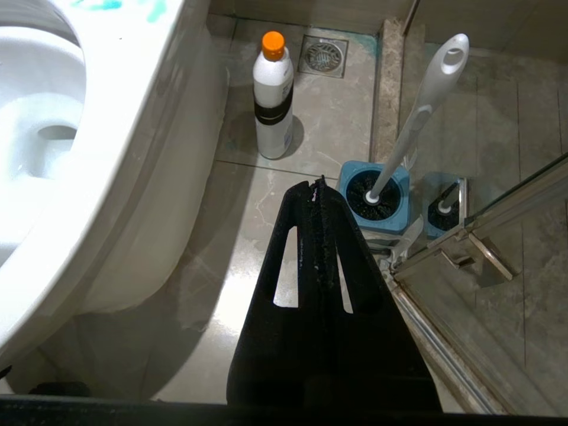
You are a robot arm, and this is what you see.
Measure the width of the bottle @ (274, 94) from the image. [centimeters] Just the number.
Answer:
6.3
